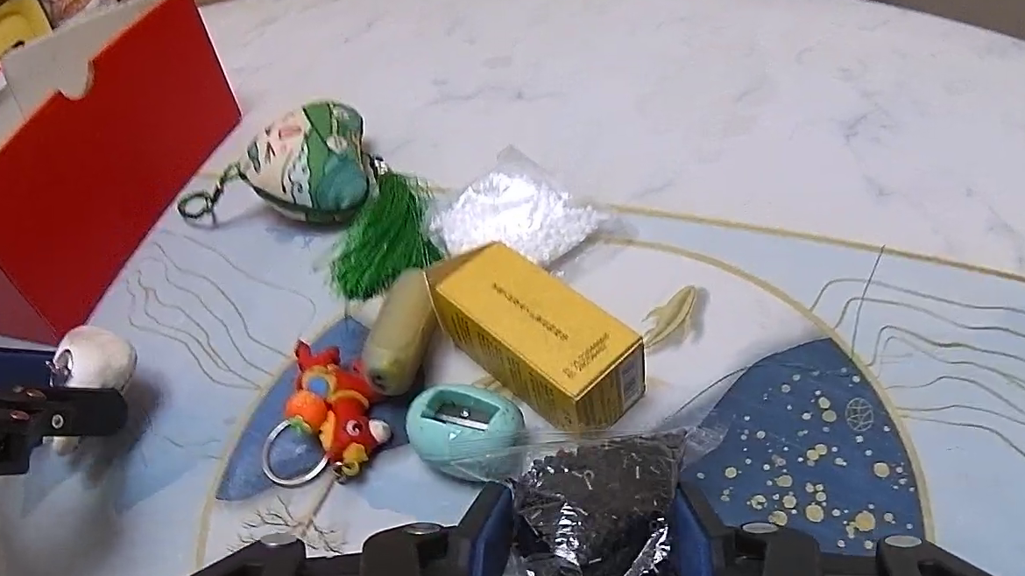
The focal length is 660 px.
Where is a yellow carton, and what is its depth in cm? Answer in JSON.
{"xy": [540, 336], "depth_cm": 20.2}
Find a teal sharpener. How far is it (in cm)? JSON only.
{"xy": [466, 428], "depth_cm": 19.8}
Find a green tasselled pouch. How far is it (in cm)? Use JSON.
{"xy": [313, 170], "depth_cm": 27.7}
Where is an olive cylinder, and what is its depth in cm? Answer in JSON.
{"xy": [400, 336], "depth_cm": 21.7}
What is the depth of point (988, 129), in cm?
31.2
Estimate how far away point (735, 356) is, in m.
0.229
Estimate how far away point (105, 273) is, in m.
0.287
